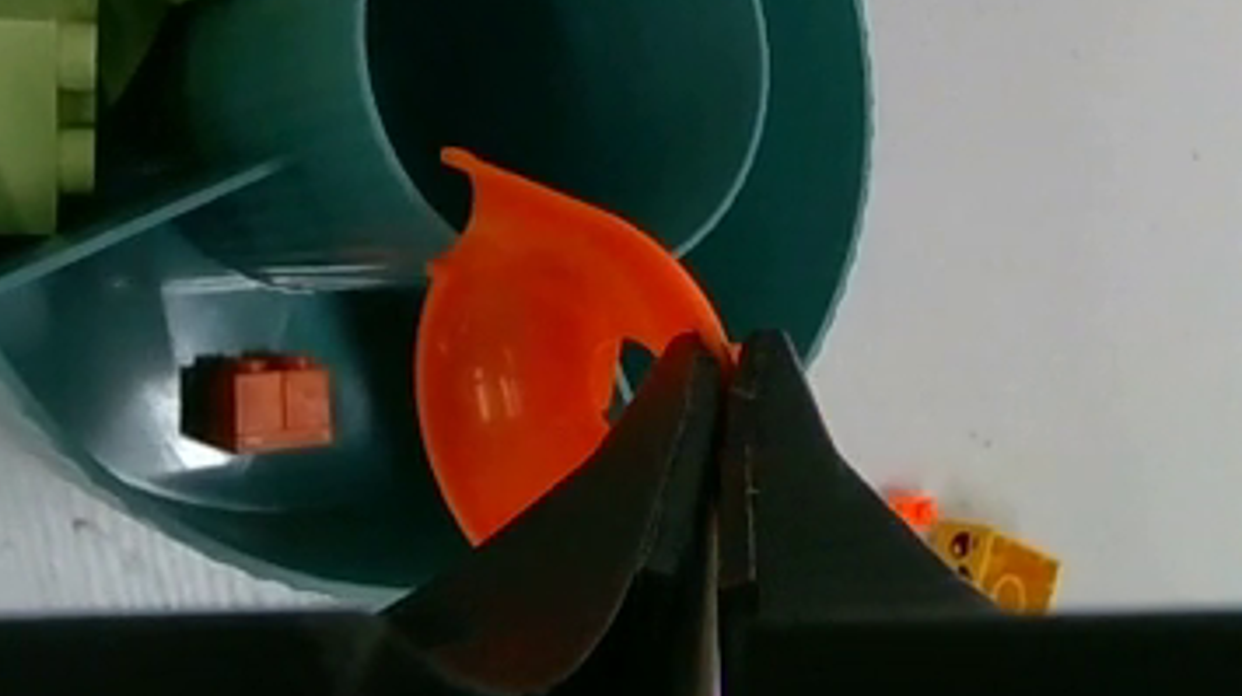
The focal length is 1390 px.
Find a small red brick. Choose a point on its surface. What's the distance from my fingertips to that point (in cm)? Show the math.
Where the fingertips would meet: at (735, 363), depth: about 14.9 cm
Small red brick: at (260, 403), depth: about 23.2 cm
Ahead = object depth - fingertip depth = 23.2 - 14.9 = 8.3 cm
Right of the fingertips: about -8.3 cm
Down from the fingertips: about 1.8 cm
Total distance = sqrt(ahead^2 + right^2 + down^2) = sqrt(8.3^2 + (-8.3)^2 + 1.8^2) = 11.9 cm
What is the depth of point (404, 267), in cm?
18.4
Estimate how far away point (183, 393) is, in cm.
24.1
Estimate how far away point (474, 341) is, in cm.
16.7
